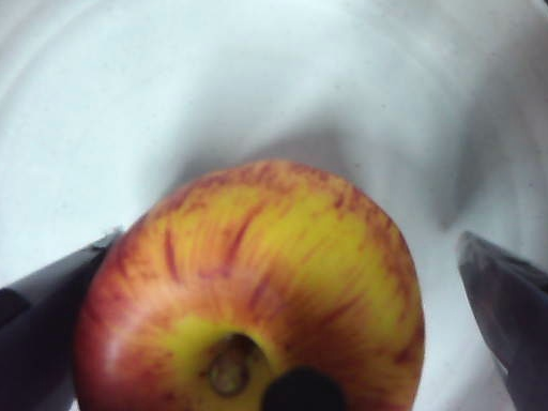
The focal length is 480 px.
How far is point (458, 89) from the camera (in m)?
0.128
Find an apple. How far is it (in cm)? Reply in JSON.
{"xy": [269, 269], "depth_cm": 7.4}
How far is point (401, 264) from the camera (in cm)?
8.4
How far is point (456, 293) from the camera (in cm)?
14.0
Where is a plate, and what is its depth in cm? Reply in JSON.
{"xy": [142, 44], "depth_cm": 13.7}
